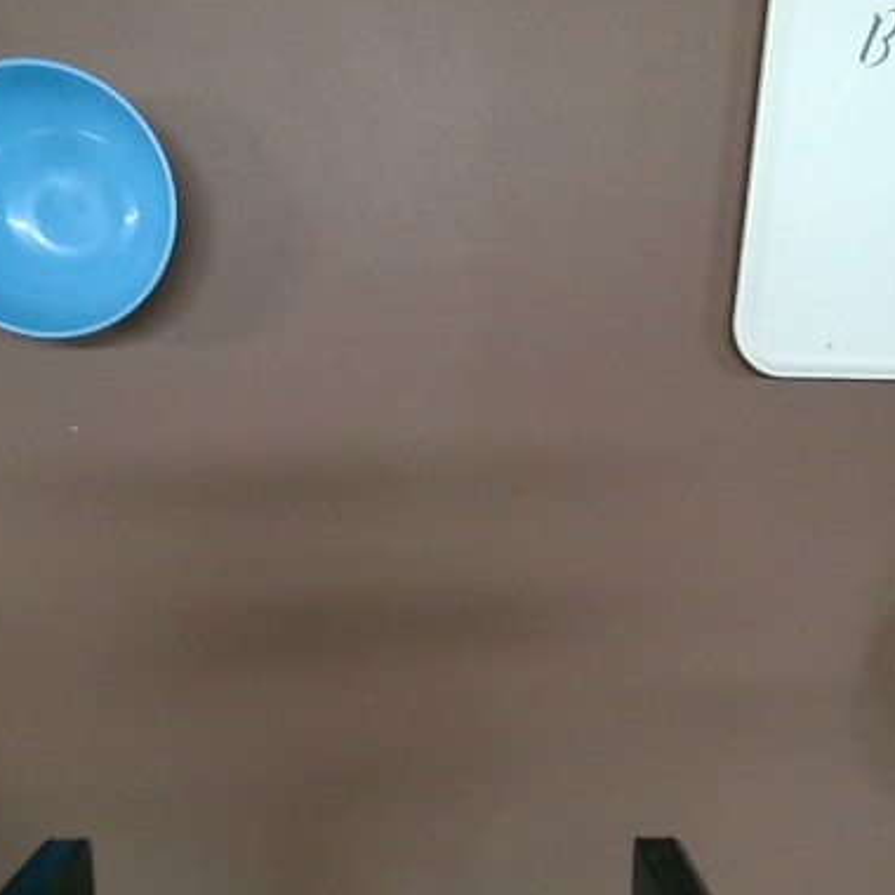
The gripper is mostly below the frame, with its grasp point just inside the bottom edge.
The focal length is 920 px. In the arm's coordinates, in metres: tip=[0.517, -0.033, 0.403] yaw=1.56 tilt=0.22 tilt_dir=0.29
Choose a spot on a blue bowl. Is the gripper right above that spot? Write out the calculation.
Blue bowl: pixel (36, 177)
Where the gripper would land: (362, 421)
Gap right in the picture ≈ -0.170 m
Gap up in the picture ≈ 0.141 m
Picture right, in the arm's axes = (cos(yaw), sin(yaw)) = (cos(1.56), sin(1.56)) = (0.011, 1.000)
Picture up, in the arm's axes = (-sin(yaw), cos(yaw)) = (-1.000, 0.011)
Move = gap right × picture right + gap up × picture up = -0.170 × (0.011, 1.000) + 0.141 × (-1.000, 0.011) = (-0.143, -0.168) m
Goal = tip + move = (0.517, -0.033) + (-0.143, -0.168) = (0.374, -0.201) m
Length of the move = √((-0.143)² + (-0.168)²) = 0.221 m
Lined up (within 0.02 m)? 0.221 ≥ 0.02, so no
